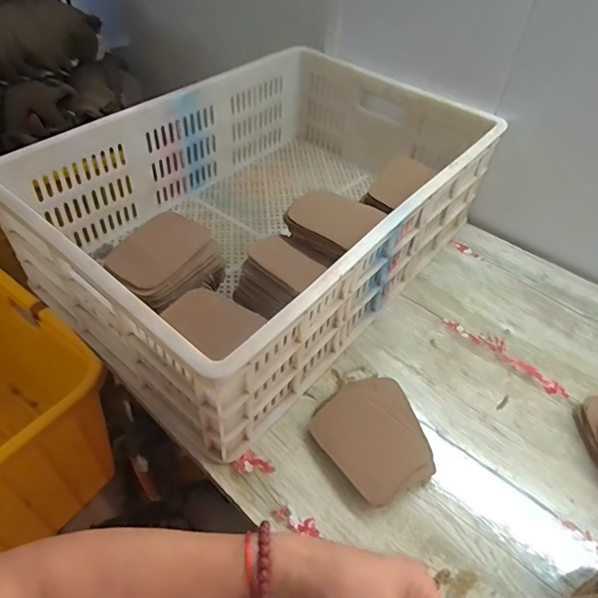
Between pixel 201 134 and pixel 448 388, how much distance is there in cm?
55.5

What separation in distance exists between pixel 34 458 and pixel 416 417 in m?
0.615

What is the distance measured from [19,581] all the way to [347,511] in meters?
0.296

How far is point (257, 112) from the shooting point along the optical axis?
876mm

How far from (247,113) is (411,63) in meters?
0.299

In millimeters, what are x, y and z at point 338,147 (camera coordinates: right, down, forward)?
(83, -316, 970)

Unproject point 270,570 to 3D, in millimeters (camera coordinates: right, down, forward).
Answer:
(-20, 187, 333)

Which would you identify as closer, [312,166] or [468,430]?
[468,430]

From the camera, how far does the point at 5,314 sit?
1116 millimetres

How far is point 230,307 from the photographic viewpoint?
1.677 ft

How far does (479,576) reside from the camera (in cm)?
45.9

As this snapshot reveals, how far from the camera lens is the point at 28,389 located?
4.027 feet

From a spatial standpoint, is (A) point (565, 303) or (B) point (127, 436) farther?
(B) point (127, 436)

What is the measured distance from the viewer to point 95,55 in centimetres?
133.1

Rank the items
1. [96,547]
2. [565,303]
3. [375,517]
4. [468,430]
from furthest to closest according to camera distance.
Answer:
[565,303] → [468,430] → [375,517] → [96,547]

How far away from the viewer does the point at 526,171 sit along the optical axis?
2.486ft

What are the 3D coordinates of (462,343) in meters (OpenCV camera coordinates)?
(0.223, 0.060, 0.649)

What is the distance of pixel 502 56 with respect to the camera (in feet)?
2.246

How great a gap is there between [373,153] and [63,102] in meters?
0.819

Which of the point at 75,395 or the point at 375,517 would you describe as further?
the point at 75,395

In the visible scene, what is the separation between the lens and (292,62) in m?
0.872

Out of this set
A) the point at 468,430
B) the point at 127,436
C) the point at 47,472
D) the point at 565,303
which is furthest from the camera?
the point at 127,436

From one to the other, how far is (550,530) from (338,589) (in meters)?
0.283
